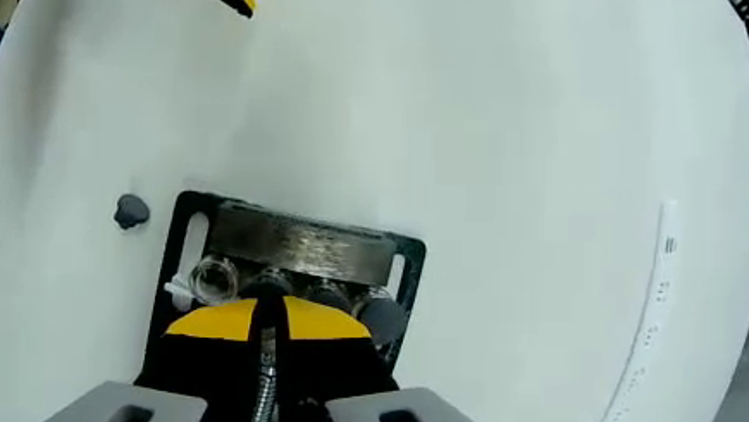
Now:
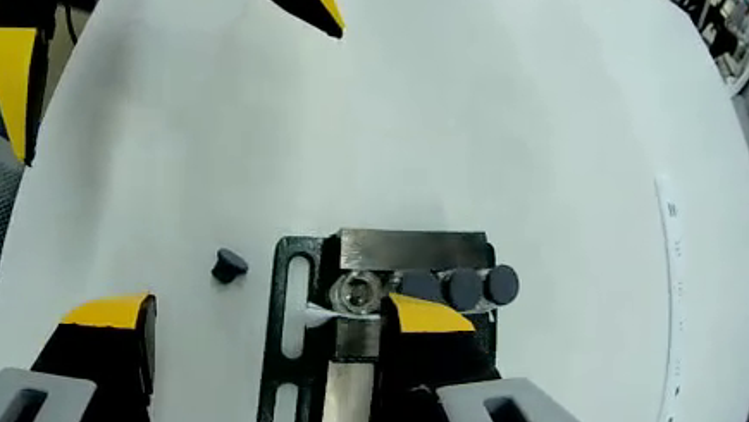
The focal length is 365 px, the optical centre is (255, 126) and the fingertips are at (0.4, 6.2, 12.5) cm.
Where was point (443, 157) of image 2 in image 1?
[394, 130]
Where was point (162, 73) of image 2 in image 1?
[107, 7]
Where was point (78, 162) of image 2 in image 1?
[23, 100]
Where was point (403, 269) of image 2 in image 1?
[280, 264]
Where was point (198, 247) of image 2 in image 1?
[109, 188]
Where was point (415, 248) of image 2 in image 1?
[300, 244]
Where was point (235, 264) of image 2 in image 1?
[133, 214]
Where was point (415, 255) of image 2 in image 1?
[298, 251]
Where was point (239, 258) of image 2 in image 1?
[142, 206]
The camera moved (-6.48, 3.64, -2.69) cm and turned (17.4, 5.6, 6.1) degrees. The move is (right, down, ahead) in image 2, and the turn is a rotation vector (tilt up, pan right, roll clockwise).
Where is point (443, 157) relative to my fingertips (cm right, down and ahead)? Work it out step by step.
Same point in image 1: (394, 130)
Lens distortion: too large to triangulate
Depth ≈ 22.5 cm
Right of the camera ≈ 12.8 cm
Down from the camera ≈ 2.1 cm
Offset = (right, down, depth) - fingertips = (12.8, 2.1, 22.5) - (0.4, 6.2, 12.5) = (12.4, -4.1, 10.0) cm
Between the fingers? no
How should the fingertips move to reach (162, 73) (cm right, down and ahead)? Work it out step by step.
Same point in image 1: (107, 7)
Lens distortion: too large to triangulate
Depth ≈ 26.6 cm
Right of the camera ≈ -7.0 cm
Down from the camera ≈ -4.0 cm
Offset = (right, down, depth) - fingertips = (-7.0, -4.0, 26.6) - (0.4, 6.2, 12.5) = (-7.4, -10.2, 14.1) cm
Between the fingers? no
